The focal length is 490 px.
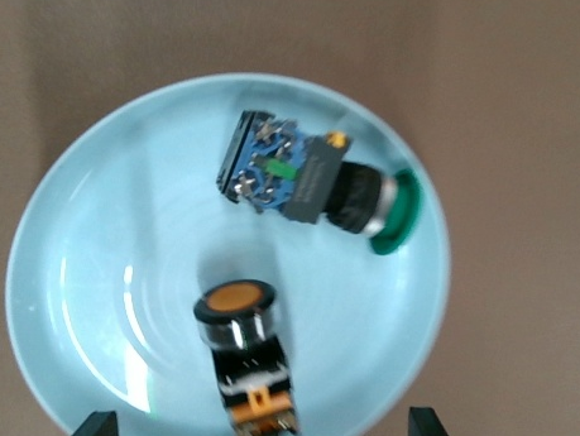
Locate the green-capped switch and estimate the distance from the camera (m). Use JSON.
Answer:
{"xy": [319, 183], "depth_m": 0.184}

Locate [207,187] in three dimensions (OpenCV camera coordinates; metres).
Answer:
(-0.034, -0.013, 0.206)

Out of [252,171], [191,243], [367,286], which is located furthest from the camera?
[367,286]

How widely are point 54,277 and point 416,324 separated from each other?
0.164 meters

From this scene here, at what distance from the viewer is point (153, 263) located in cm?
20.9

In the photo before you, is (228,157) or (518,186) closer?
(228,157)

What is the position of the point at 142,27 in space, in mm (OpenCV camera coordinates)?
(-56, -72, 187)

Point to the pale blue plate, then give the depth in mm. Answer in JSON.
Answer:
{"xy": [78, 268], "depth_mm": 200}

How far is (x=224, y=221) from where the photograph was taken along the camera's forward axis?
0.212 meters

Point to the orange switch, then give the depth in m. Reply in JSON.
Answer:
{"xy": [240, 363], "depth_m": 0.200}

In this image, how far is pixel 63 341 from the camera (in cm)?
20.5

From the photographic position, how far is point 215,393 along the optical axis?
233 mm

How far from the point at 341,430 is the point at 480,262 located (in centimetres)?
11.2

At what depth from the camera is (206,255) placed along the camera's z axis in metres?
0.214

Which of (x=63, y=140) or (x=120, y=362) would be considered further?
(x=120, y=362)

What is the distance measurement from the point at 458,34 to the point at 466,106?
3.2 cm

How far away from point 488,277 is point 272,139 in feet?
0.480

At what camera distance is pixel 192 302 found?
218mm

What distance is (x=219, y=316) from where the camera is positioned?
0.195 metres

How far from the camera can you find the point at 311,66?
20.6cm
